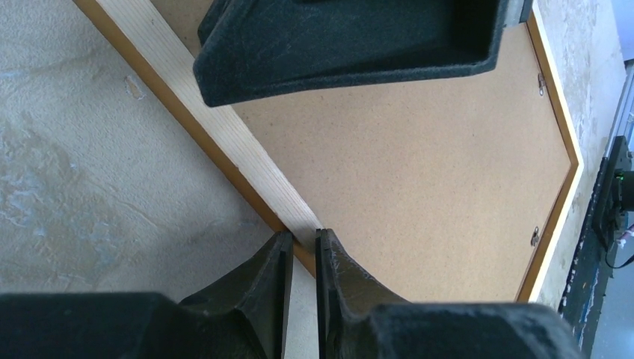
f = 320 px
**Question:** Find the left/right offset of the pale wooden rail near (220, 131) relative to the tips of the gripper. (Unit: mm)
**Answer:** 32 mm to the left

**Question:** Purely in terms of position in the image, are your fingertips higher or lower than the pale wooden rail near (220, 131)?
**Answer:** lower

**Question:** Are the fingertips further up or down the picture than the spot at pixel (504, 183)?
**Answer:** down

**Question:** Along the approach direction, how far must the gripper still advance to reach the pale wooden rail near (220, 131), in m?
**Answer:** 0.019 m

